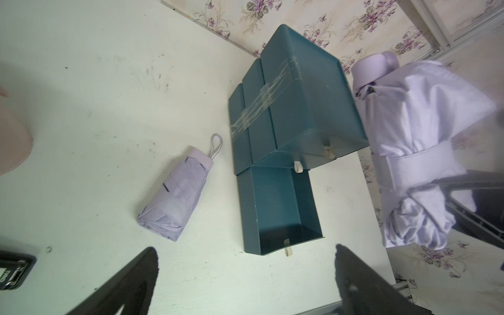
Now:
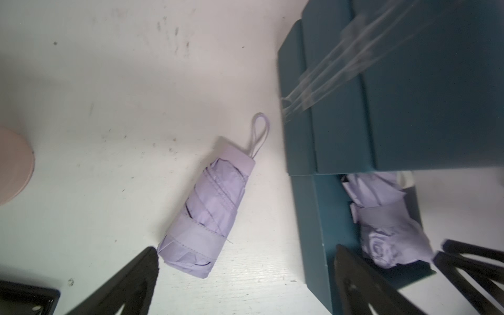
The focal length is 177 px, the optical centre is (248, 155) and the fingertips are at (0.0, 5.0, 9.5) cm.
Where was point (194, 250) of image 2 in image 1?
[169, 214]
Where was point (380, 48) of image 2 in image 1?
[274, 96]
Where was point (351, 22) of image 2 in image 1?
[264, 86]
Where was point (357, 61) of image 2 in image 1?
[266, 101]
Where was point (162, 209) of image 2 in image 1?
[140, 192]
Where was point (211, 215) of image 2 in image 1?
[183, 191]
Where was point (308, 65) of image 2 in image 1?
[246, 105]
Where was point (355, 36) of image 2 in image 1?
[265, 91]
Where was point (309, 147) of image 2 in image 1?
[248, 150]
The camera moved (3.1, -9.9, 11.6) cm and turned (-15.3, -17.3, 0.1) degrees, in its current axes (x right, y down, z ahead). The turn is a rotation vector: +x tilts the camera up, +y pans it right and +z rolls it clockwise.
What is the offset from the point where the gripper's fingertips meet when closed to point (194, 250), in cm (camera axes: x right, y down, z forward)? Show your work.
Same point in image 1: (169, 214)
Lens distortion: small
With the camera's turn undone = (169, 214) rotated by (15.3, 17.3, -0.1) degrees = (230, 162)
Disparity in y = 162 - 250 = -88 px
Pixels from centre = 162 - 155 = 7 px
Depth = (focal length · move down - pixels from centre · move ahead) / disparity = (177 · (-9.9) - 7 · 11.6) / (-88) = (-1752.3 - 81.2) / (-88) = -1833.5 / (-88) = 20.8 cm
Right of the camera ≈ -6.4 cm
Down from the camera ≈ 10.4 cm
From the fingertips = (right, down, depth) - fingertips = (-6.4, 10.4, 20.8) - (0.0, 5.0, 9.5) = (-6.4, 5.4, 11.3) cm
Would closing now pinch that exact spot? no
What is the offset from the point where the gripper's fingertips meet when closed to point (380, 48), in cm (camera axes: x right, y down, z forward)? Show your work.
Same point in image 1: (274, 96)
Lens distortion: small
With the camera's turn undone = (274, 96) rotated by (15.3, 17.3, -0.1) degrees = (342, 26)
Disparity in x = 342 - 380 = -38 px
Pixels from centre = 342 - 248 = 94 px
Depth = (focal length · move right - pixels from centre · move ahead) / disparity = (177 · 3.1 - 94 · 11.6) / (-38) = (548.7 - 1090.4) / (-38) = -541.7 / (-38) = 14.3 cm
Right of the camera ≈ 10.7 cm
Down from the camera ≈ -8.2 cm
From the fingertips = (right, down, depth) - fingertips = (10.7, -8.2, 14.3) - (0.0, 5.0, 9.5) = (10.7, -13.2, 4.8) cm
Would closing now pinch that exact spot? no
